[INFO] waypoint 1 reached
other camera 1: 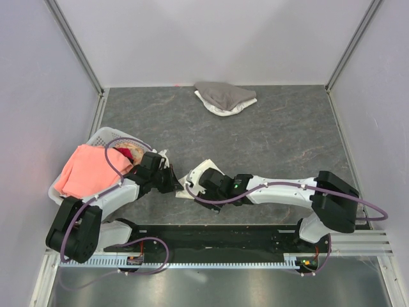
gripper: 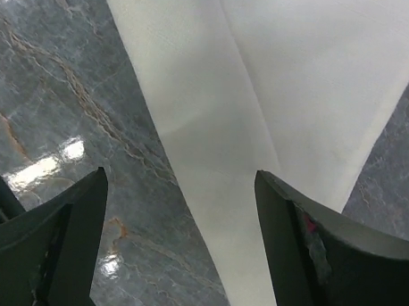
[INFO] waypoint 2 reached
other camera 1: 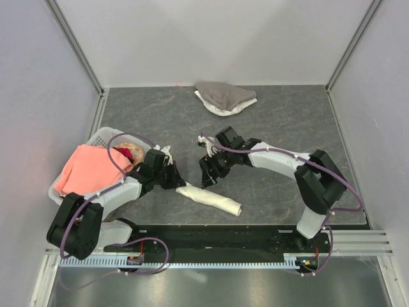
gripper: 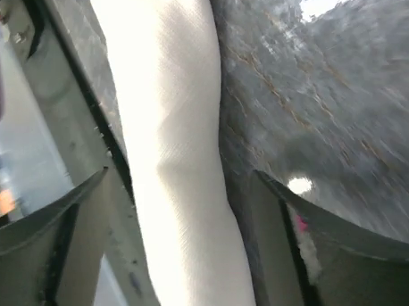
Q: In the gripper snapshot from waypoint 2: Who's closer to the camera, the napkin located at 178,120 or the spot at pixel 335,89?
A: Closer: the spot at pixel 335,89
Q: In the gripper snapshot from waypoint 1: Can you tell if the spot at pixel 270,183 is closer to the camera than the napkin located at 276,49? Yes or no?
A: yes
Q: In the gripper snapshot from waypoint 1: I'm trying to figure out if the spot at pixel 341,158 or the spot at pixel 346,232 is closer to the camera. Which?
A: Closer: the spot at pixel 346,232
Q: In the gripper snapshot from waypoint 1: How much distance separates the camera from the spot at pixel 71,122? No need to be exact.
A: 0.18 meters from the camera.
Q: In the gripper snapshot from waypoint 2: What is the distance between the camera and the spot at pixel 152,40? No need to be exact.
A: I'd say 0.15 meters.
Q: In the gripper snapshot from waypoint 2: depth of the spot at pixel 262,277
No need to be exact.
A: About 0.20 meters from the camera.
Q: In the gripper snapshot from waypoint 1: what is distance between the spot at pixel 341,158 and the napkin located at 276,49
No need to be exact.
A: 0.08 meters
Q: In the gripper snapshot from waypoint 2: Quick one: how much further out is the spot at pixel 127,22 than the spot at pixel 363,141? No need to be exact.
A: My estimate is 0.02 meters.
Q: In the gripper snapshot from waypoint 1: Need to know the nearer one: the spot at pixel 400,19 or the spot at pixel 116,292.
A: It looks like the spot at pixel 400,19 is nearer.
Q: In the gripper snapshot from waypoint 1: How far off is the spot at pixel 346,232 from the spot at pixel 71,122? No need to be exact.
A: I'd say 0.14 meters.
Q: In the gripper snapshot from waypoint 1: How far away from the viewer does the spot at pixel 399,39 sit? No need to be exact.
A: Depth: 0.19 meters.
